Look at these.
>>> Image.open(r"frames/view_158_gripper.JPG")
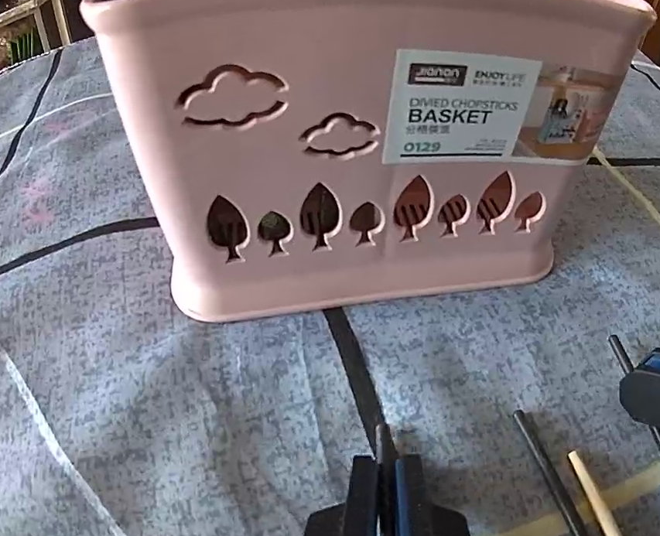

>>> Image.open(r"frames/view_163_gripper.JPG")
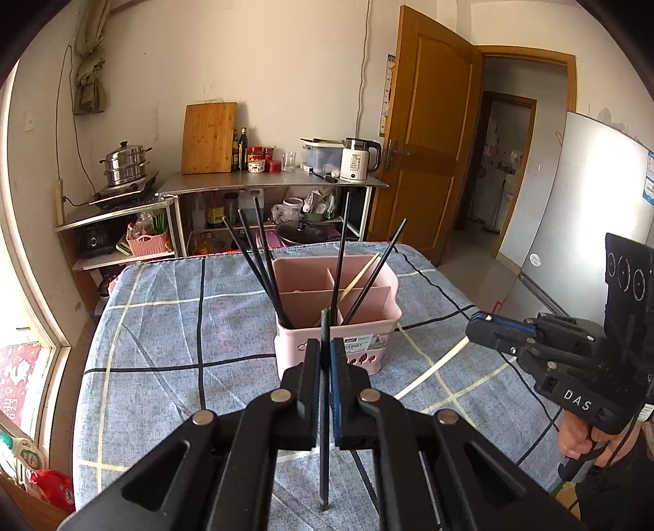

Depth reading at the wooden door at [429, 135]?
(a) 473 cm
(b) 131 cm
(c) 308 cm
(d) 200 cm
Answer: b
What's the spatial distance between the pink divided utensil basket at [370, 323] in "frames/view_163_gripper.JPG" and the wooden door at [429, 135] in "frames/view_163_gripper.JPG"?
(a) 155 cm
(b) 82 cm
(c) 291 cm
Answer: a
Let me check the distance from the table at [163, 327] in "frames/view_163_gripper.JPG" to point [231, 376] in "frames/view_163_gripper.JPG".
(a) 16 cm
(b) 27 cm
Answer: a
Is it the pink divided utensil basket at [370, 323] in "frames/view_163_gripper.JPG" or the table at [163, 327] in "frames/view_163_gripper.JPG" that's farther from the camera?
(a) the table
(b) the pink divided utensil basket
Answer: a
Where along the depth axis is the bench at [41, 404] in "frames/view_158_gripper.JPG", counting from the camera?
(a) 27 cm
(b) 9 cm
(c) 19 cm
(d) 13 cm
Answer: d
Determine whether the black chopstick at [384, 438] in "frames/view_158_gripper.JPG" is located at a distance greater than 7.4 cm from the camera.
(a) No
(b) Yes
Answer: b
